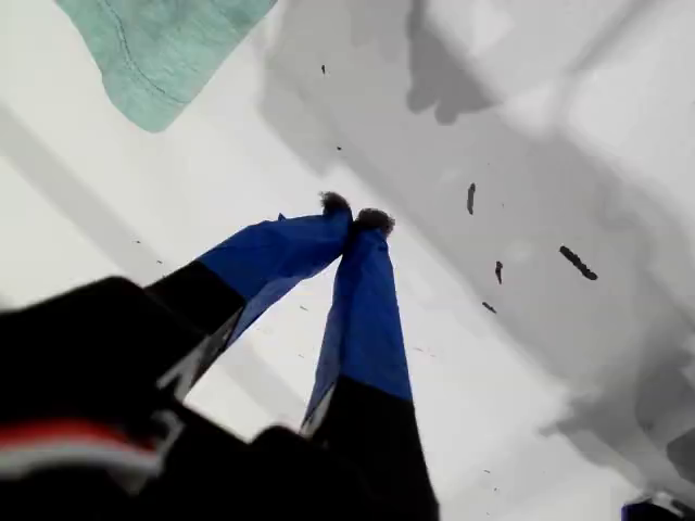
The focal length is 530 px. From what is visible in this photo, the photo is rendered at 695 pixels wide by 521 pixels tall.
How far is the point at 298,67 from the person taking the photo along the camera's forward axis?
0.588 ft

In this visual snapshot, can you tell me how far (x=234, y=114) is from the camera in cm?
20.2

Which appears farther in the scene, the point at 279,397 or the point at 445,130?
the point at 279,397

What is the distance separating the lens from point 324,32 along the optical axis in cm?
16.9

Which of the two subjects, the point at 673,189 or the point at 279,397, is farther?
the point at 279,397

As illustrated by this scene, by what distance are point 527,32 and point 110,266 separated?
0.807ft

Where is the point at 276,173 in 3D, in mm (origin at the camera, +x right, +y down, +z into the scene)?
(-27, -35, 210)

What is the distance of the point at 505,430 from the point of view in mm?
244

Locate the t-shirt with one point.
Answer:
(163, 49)

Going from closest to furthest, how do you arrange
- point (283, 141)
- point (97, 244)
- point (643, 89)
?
point (643, 89)
point (283, 141)
point (97, 244)

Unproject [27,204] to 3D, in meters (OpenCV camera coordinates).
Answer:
(-0.174, -0.031, 0.296)

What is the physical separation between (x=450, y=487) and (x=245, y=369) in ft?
0.425

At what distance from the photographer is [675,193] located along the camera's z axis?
0.496 feet

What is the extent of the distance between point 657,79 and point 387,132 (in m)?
0.078

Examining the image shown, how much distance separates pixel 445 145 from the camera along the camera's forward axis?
174 mm

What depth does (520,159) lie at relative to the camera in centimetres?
16.6

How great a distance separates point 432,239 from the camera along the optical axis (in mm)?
198

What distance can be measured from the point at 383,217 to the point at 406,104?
0.045m
